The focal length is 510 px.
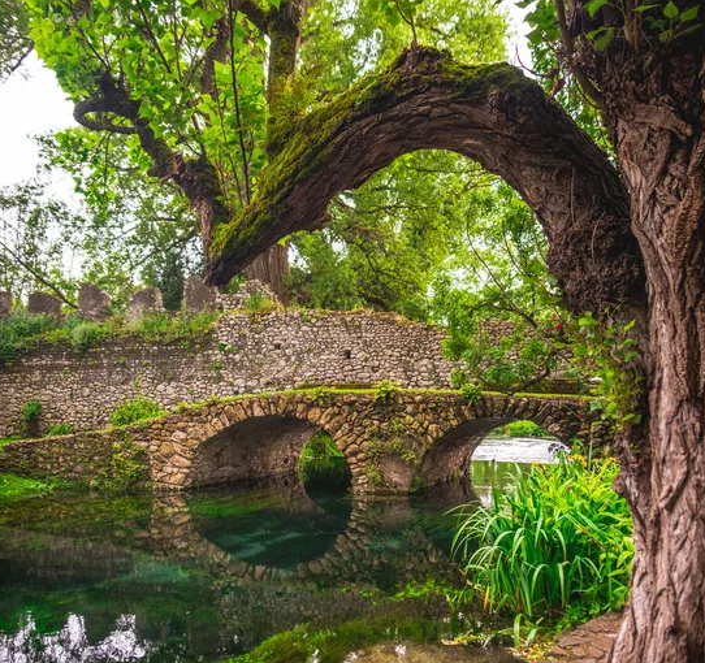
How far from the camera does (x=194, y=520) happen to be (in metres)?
9.17

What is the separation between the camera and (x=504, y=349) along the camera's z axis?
3.92m

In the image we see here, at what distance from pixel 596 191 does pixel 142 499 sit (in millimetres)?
10892

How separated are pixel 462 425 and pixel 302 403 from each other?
3.22 meters

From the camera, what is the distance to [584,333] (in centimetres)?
240

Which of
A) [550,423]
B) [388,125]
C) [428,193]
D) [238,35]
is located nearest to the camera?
[388,125]

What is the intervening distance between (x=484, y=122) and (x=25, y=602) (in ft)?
21.6

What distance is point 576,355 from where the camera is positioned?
2.36 metres

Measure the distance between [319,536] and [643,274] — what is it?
747cm

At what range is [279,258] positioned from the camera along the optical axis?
16.0 m

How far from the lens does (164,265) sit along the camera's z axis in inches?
739

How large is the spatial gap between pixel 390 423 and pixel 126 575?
5374 millimetres

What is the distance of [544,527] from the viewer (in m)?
4.35

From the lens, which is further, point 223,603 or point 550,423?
point 550,423

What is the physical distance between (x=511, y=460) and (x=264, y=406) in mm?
7388

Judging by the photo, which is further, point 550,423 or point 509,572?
point 550,423

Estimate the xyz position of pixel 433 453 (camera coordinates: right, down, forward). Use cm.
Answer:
(168, 251, 1064)

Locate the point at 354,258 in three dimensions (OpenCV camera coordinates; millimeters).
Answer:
(63, -2311, 16013)

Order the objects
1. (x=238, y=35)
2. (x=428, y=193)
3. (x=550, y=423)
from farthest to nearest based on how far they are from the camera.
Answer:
(x=428, y=193), (x=550, y=423), (x=238, y=35)

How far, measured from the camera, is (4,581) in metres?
6.20

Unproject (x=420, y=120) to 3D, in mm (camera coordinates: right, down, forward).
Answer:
(330, -1023, 2461)

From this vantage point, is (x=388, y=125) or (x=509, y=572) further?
(x=509, y=572)

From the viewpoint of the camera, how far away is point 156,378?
14060 mm
